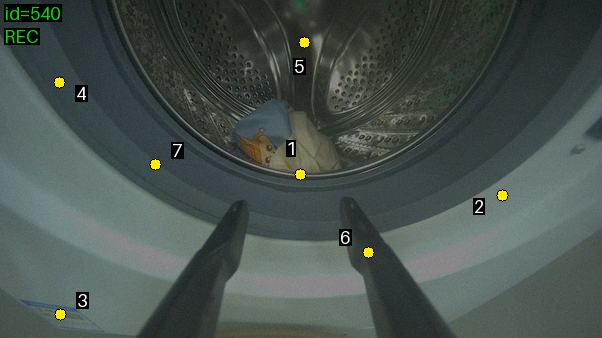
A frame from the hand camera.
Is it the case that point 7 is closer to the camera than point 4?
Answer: no
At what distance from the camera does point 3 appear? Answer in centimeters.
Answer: 26.6cm
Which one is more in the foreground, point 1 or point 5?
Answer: point 1
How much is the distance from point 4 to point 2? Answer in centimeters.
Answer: 29.8cm
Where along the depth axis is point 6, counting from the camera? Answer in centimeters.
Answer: 8.0cm
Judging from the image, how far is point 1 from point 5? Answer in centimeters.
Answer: 25.2cm
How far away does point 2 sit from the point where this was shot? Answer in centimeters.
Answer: 18.4cm
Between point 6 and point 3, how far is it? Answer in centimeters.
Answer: 39.9cm
